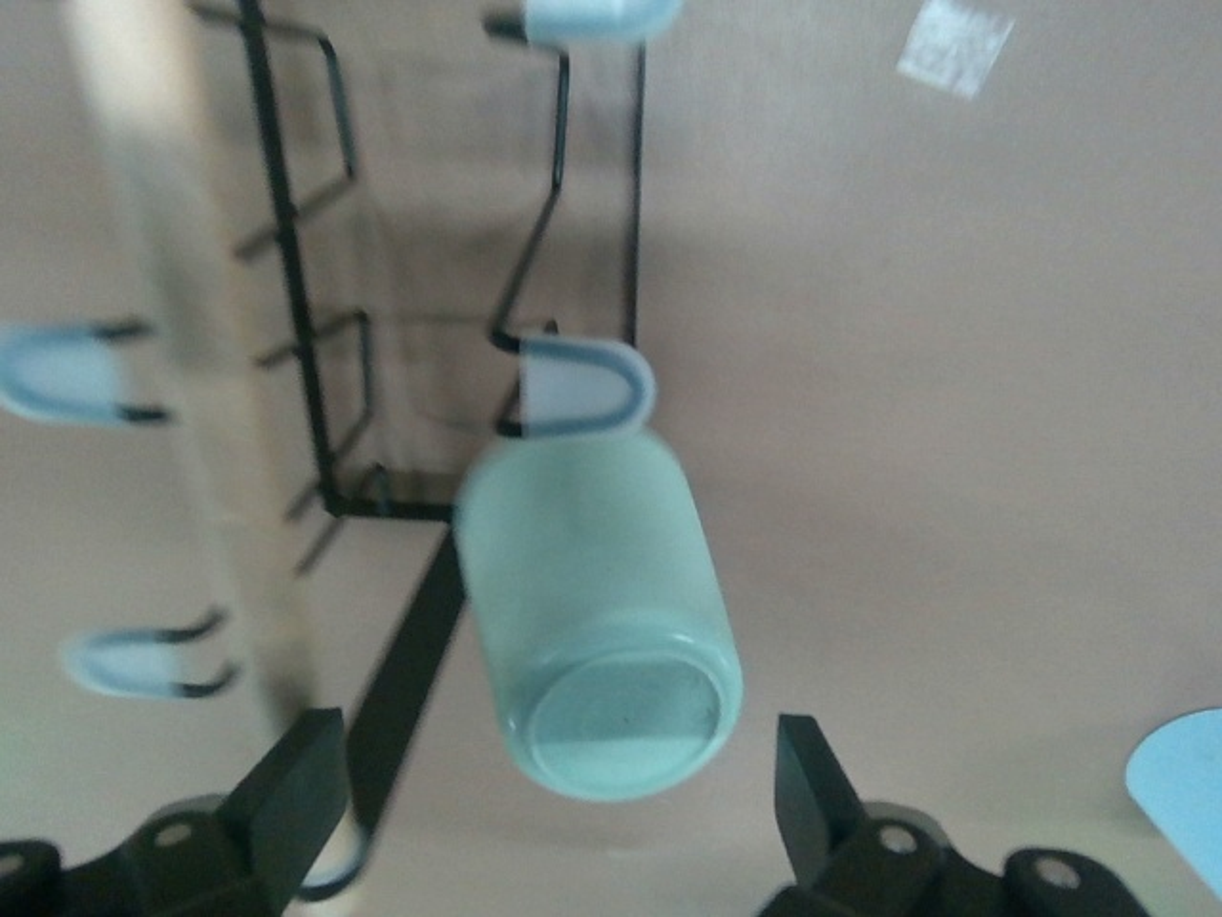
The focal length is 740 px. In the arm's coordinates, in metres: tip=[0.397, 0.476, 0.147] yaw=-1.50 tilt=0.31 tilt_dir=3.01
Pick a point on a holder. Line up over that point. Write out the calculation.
Holder: at (289, 287)
Going straight down, the gripper lands at: (570, 704)
Error right in the picture ≈ -0.122 m
Error up in the picture ≈ 0.068 m
Picture right, in the arm's axes = (cos(yaw), sin(yaw)) = (cos(-1.50), sin(-1.50)) = (0.071, -0.997)
Picture up, in the arm's axes = (-sin(yaw), cos(yaw)) = (0.997, 0.071)
Move = error right * picture right + error up * picture up = -0.122 * (0.071, -0.997) + 0.068 * (0.997, 0.071) = (0.059, 0.126) m
Goal = tip + move = (0.397, 0.476) + (0.059, 0.126) = (0.456, 0.602) m
Length of the move = sqrt(0.059^2 + 0.126^2) = 0.139 m
Lined up before the move (within 0.02 m)? 0.139 >= 0.02, so no
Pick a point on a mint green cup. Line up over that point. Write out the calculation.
Mint green cup: at (594, 612)
Going straight down, the gripper lands at: (570, 704)
Error right in the picture ≈ 0.005 m
Error up in the picture ≈ 0.020 m
Picture right, in the arm's axes = (cos(yaw), sin(yaw)) = (cos(-1.50), sin(-1.50)) = (0.071, -0.997)
Picture up, in the arm's axes = (-sin(yaw), cos(yaw)) = (0.997, 0.071)
Move = error right * picture right + error up * picture up = 0.005 * (0.071, -0.997) + 0.020 * (0.997, 0.071) = (0.020, -0.004) m
Goal = tip + move = (0.397, 0.476) + (0.020, -0.004) = (0.417, 0.472) m
Length of the move = sqrt(0.020^2 + (-0.004)^2) = 0.02040 m
Lined up before the move (within 0.02 m)? 0.02040 >= 0.02, so no
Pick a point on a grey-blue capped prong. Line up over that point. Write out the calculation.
Grey-blue capped prong: at (583, 383)
Going straight down, the gripper lands at: (570, 704)
Error right in the picture ≈ 0.006 m
Error up in the picture ≈ 0.078 m
Picture right, in the arm's axes = (cos(yaw), sin(yaw)) = (cos(-1.50), sin(-1.50)) = (0.071, -0.997)
Picture up, in the arm's axes = (-sin(yaw), cos(yaw)) = (0.997, 0.071)
Move = error right * picture right + error up * picture up = 0.006 * (0.071, -0.997) + 0.078 * (0.997, 0.071) = (0.078, 0.000) m
Goal = tip + move = (0.397, 0.476) + (0.078, 0.000) = (0.475, 0.476) m
Length of the move = sqrt(0.078^2 + 0.000^2) = 0.078 m
Lined up before the move (within 0.02 m)? 0.078 >= 0.02, so no
